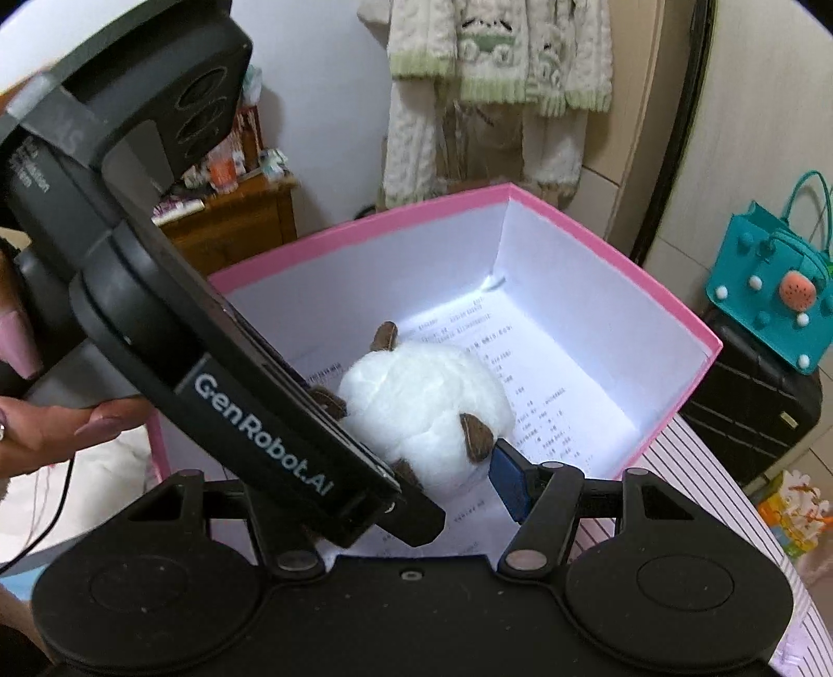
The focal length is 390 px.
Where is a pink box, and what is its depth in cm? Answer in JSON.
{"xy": [611, 255], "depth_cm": 22.7}
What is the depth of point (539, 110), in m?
0.713
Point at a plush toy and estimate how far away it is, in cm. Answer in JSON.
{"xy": [427, 401], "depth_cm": 13.9}
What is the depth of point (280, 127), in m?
1.042
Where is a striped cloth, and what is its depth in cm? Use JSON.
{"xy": [719, 485], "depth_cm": 22.6}
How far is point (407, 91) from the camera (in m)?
0.644
